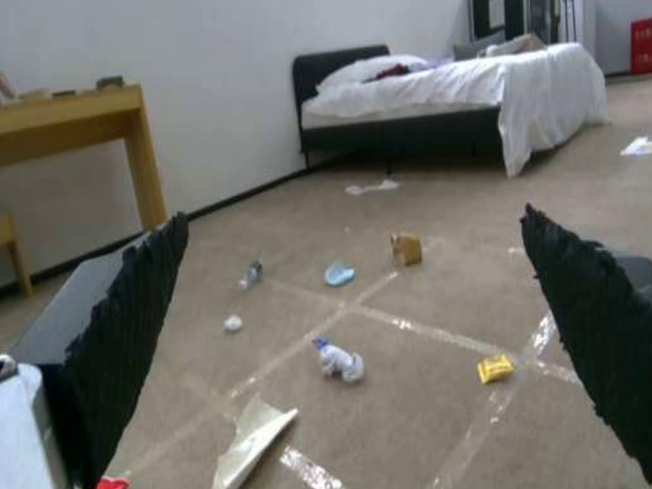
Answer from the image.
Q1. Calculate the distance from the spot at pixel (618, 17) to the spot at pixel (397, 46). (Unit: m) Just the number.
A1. 3.39

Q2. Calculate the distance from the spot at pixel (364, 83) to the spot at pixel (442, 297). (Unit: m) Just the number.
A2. 2.43

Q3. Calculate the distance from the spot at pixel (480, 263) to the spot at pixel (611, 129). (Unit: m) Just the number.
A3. 2.29

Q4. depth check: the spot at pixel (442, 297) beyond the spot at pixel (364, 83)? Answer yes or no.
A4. no

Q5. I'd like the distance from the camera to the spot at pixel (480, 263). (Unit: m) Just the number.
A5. 1.58

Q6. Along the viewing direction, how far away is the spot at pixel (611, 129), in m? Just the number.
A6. 3.09

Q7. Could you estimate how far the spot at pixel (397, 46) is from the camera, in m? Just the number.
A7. 4.80

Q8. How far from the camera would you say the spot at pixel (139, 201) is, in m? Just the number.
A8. 2.82

